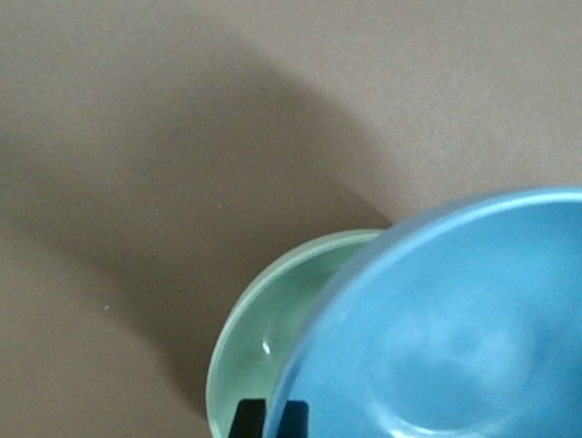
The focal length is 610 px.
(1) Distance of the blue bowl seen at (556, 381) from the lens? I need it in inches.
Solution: 7.4 inches
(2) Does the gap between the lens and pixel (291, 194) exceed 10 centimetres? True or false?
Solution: True
